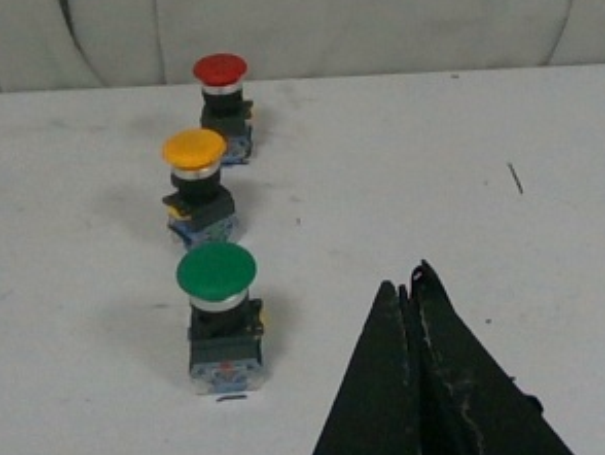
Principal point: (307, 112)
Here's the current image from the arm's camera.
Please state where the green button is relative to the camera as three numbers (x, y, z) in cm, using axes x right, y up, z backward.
[-4.3, -7.6, -39.1]
